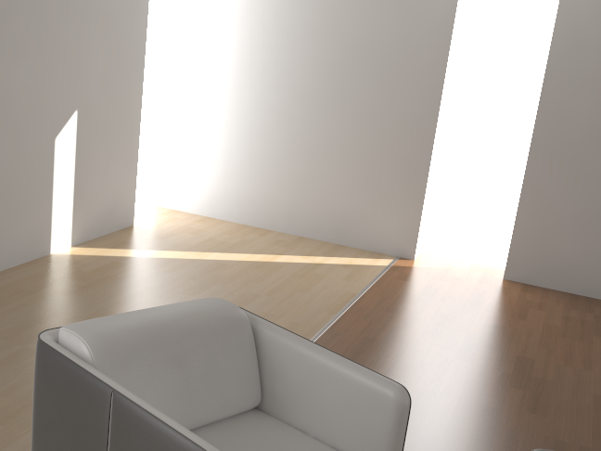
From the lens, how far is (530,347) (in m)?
4.85

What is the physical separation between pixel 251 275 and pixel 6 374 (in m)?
2.15

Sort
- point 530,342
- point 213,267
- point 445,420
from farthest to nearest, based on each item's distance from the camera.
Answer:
point 213,267 → point 530,342 → point 445,420

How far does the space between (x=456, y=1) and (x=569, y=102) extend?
1094 mm

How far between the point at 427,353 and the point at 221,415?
2.10m

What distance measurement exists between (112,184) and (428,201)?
245 cm

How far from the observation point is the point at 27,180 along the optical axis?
5.10m

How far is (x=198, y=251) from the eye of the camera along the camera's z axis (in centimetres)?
594

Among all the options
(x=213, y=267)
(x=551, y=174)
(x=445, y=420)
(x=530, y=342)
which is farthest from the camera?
(x=551, y=174)

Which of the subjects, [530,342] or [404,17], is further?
[404,17]

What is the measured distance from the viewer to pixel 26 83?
4.93m

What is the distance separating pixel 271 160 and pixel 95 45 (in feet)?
5.79

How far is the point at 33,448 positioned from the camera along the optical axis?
2553mm

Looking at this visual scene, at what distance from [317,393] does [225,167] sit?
4383 millimetres

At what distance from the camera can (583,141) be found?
589cm

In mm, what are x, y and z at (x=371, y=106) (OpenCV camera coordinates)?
(547, -913, 6361)

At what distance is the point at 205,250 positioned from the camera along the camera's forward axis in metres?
6.02

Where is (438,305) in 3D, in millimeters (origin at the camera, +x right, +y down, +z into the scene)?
(914, 532, 5414)

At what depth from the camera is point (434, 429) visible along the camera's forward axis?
144 inches

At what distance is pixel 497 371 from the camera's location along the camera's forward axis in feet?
14.5

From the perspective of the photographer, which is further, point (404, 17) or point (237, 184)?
point (237, 184)

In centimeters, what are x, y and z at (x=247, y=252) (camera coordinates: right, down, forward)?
(-39, 20, 608)

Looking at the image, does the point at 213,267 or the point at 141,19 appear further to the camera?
the point at 141,19
